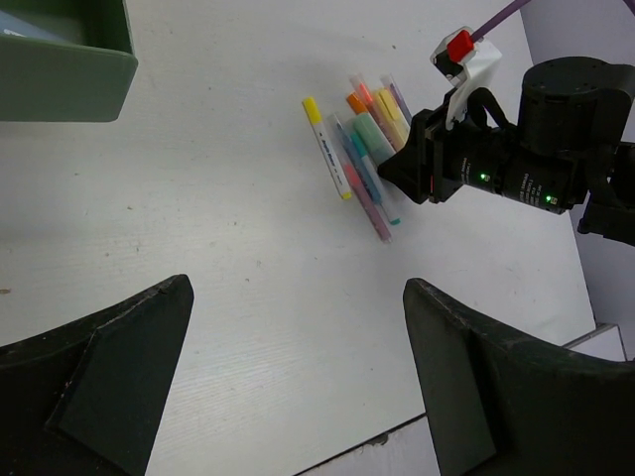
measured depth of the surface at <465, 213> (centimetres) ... 56.4
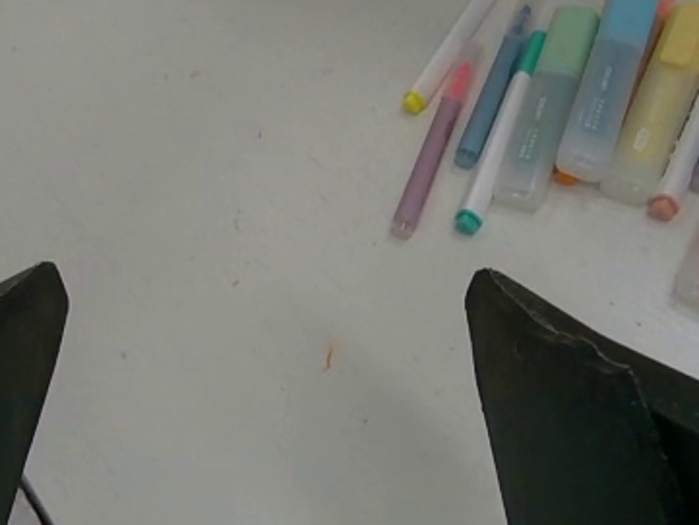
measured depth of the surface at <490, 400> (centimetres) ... 14.0
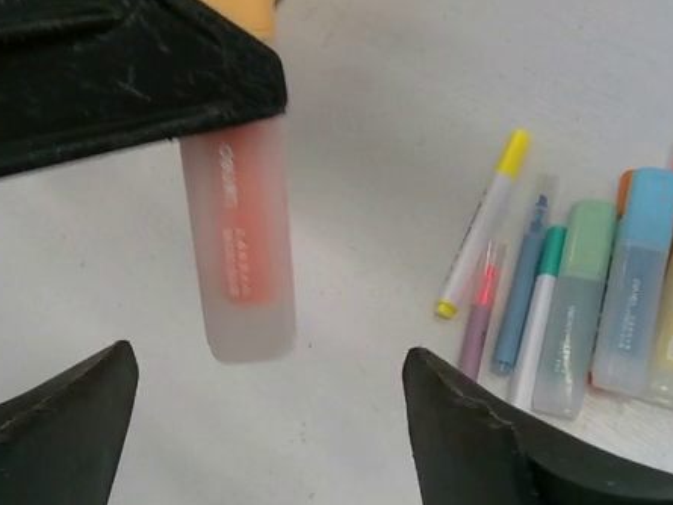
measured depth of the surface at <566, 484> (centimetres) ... 6.7
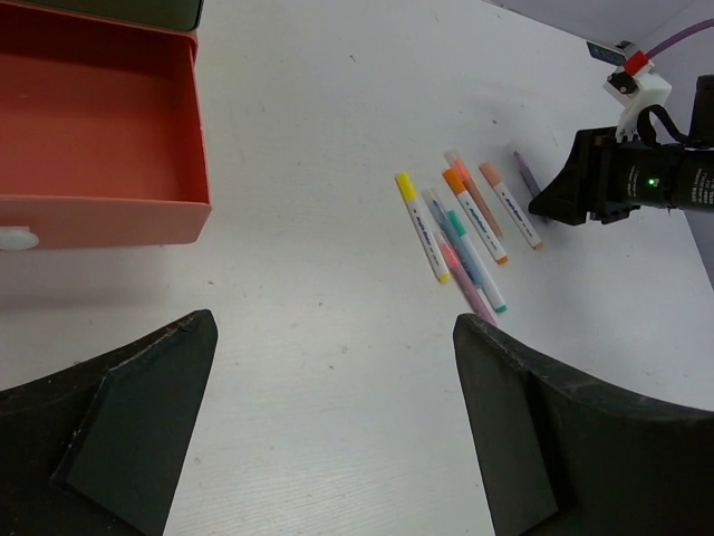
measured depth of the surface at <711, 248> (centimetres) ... 72.0
